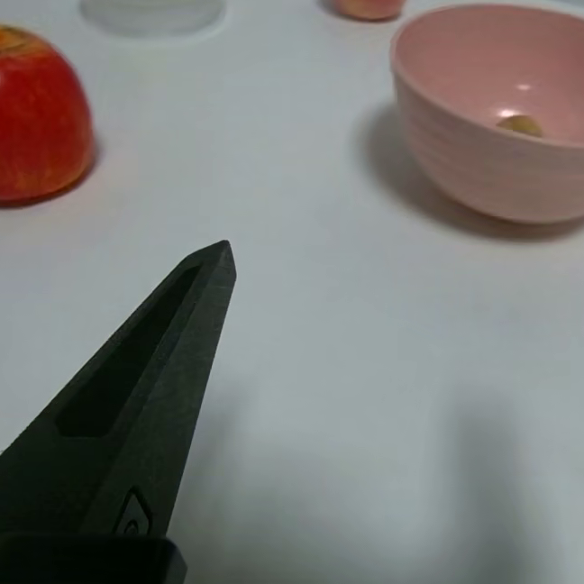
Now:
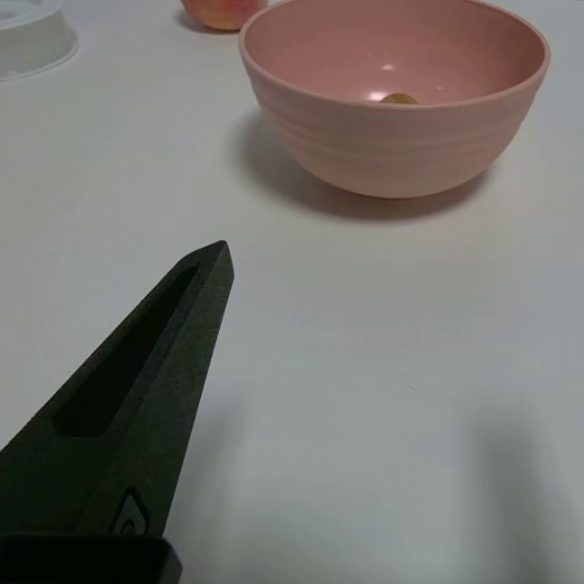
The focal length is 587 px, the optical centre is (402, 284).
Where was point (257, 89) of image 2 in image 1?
[398, 92]
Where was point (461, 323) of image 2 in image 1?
[558, 358]
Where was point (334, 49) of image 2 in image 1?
[474, 61]
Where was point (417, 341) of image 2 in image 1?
[513, 368]
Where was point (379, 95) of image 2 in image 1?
[509, 113]
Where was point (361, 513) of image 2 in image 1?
[441, 525]
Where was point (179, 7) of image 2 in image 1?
out of view
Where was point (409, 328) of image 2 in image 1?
[507, 354]
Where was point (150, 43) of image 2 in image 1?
[291, 22]
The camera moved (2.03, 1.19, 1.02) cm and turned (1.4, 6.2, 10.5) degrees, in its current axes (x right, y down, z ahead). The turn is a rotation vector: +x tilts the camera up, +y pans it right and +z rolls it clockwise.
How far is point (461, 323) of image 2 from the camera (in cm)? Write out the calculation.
Match in image 1: (558, 358)
Lens distortion: small
With the camera's turn undone = (558, 358) rotated by (-1.4, -6.2, -10.5) degrees = (504, 347)
Parallax in x = 504 - 461 = 43 px
Pixels from centre = 504 - 402 = 102 px
Depth = (focal length · move right - pixels from centre · move ahead) / parallax = (587 · 2.03 - 102 · 1.02) / 43 = (1191.61 - 104.04) / 43 = 1087.57 / 43 = 25.3 cm
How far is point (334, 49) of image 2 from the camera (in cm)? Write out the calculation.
Match in image 1: (474, 61)
Lens distortion: small
With the camera's turn undone = (474, 61) rotated by (-1.4, -6.2, -10.5) degrees = (370, 75)
Parallax in x = 370 - 334 = 36 px
Pixels from centre = 370 - 402 = -32 px
Depth = (focal length · move right - pixels from centre · move ahead) / parallax = (587 · 2.03 - (-32) · 1.02) / 36 = (1191.61 - (-32.64)) / 36 = 1224.25 / 36 = 34.0 cm
